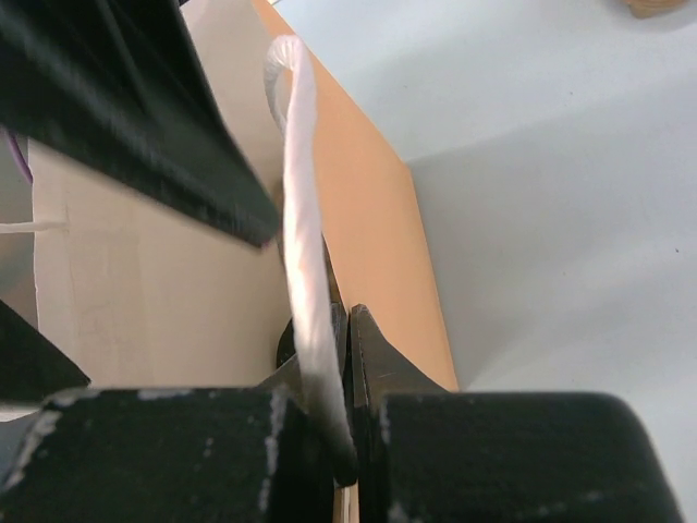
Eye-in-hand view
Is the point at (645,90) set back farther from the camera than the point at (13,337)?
Yep.
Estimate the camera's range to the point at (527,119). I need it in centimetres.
38 centimeters.
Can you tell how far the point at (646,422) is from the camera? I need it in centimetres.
32 centimeters.
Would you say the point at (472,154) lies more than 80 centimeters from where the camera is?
Nope.
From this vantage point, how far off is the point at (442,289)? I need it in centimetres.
39 centimeters.
